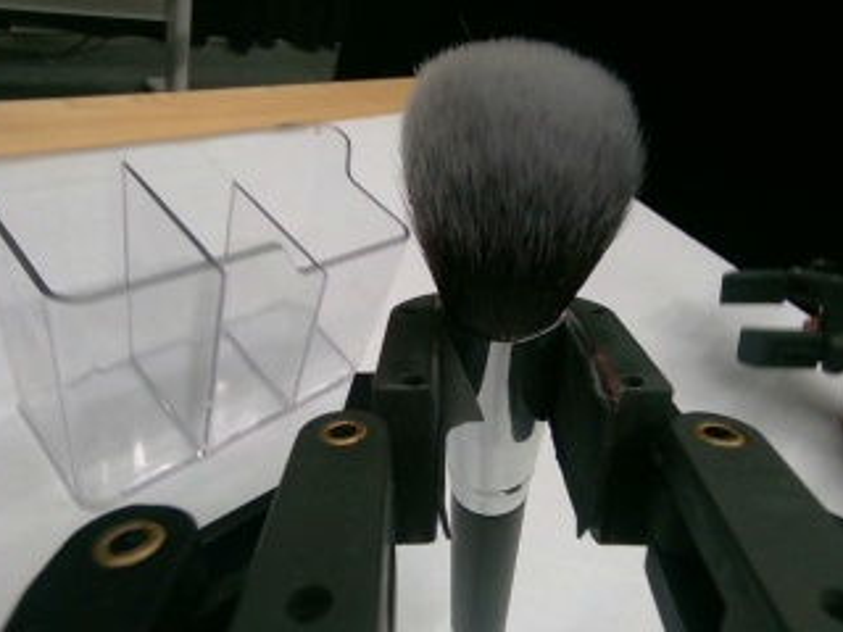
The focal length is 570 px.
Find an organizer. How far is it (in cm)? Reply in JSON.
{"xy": [193, 296], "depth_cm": 15.9}
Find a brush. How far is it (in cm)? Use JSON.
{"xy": [536, 246], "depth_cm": 7.3}
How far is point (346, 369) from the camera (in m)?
0.271
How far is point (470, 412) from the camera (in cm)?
9.2
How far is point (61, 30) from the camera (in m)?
1.731
